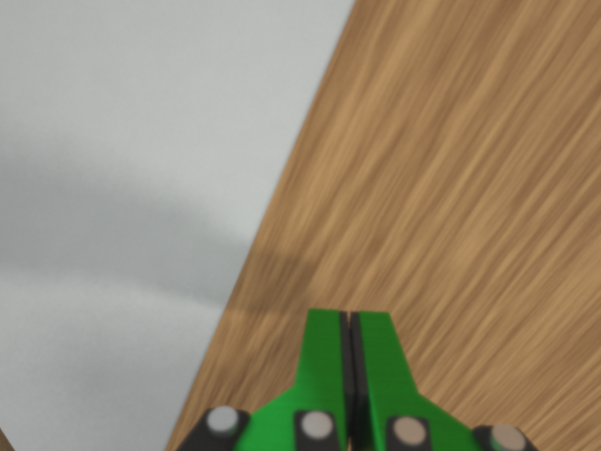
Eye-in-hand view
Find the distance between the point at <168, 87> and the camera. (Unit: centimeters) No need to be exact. 9cm
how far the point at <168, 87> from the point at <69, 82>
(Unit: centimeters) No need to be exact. 2cm
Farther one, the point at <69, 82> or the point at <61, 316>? the point at <61, 316>
